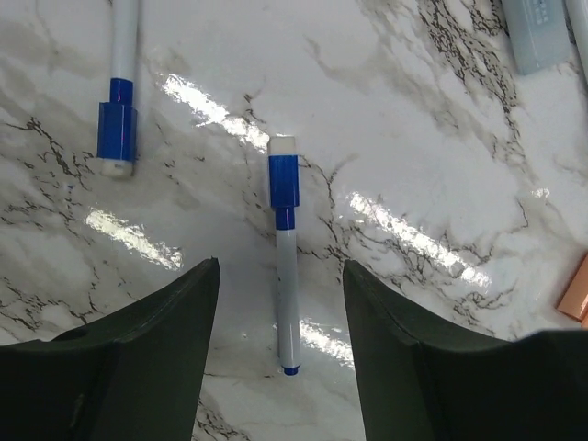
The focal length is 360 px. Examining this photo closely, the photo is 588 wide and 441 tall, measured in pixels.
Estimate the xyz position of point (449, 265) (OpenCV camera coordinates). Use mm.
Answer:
(80, 21, 186)

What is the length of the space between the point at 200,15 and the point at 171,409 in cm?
15.4

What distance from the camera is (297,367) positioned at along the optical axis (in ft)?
0.58

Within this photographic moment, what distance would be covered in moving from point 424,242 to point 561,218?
0.08 metres

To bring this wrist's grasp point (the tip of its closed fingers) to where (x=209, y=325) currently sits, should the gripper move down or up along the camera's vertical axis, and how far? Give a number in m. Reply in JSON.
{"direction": "down", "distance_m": 0.019}

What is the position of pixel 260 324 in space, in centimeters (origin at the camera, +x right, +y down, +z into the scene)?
(-1.8, 4.9, 17.5)

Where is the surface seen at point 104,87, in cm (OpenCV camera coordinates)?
(-8.3, -5.9, 15.4)

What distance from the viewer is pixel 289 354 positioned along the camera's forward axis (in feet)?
0.58

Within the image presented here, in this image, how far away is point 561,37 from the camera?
0.553 feet

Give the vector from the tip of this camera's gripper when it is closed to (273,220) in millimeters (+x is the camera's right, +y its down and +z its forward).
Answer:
(-5, -21, 21)

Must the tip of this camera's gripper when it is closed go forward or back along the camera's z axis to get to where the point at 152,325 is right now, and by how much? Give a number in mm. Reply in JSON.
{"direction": "back", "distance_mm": 66}

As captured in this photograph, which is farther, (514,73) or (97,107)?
(514,73)

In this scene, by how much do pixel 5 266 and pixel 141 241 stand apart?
0.06 meters

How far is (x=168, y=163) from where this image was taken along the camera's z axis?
0.529 ft

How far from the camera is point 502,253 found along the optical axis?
0.19 metres

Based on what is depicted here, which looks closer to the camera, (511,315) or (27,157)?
(27,157)

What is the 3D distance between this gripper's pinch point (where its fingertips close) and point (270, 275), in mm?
26

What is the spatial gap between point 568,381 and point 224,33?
0.17 m

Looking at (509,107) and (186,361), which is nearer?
(186,361)

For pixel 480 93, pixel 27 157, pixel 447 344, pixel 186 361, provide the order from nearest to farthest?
pixel 447 344
pixel 186 361
pixel 27 157
pixel 480 93

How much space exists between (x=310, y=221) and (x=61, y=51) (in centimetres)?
13.0

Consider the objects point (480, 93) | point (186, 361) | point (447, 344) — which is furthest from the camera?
point (480, 93)

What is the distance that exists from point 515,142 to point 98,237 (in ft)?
0.69

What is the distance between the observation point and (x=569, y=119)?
0.19 m

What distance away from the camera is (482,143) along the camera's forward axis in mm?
181

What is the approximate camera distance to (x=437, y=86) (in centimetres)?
17.5

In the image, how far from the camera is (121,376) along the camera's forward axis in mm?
68
